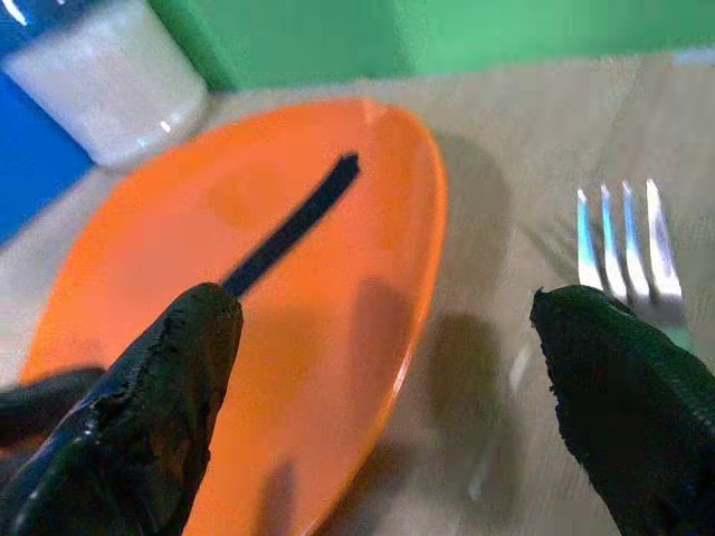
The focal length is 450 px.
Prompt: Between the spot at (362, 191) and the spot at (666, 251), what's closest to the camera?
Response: the spot at (666, 251)

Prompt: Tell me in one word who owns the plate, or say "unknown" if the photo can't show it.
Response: Unknown

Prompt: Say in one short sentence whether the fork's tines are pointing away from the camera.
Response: Yes, the fork's tines point away from the camera.

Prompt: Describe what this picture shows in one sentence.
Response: Two dark gripper fingers reach over a table with an orange plate that has a thin black strip on it, a fork to the right, and blurry white, blue and green things behind.

